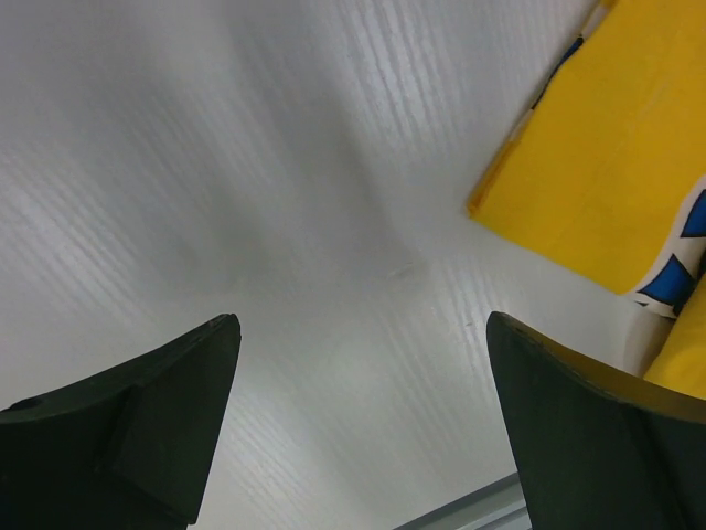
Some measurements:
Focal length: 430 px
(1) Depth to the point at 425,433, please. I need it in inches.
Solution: The point at 425,433 sits about 9.0 inches away.
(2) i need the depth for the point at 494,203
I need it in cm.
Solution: Close to 16.7 centimeters.
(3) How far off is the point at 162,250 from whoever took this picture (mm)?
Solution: Roughly 148 millimeters from the viewpoint.
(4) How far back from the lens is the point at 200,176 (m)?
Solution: Close to 0.138 meters.
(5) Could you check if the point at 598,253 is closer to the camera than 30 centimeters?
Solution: yep
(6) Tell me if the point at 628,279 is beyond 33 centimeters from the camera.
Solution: nope
